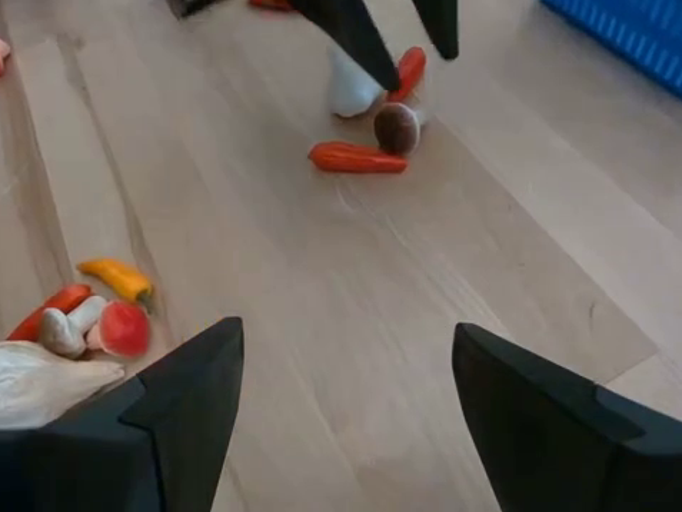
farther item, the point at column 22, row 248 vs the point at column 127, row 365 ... The point at column 22, row 248
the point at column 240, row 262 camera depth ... 25.2 cm
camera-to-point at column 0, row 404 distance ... 18.8 cm
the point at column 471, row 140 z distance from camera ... 27.1 cm
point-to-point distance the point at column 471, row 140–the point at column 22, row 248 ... 28.0 cm
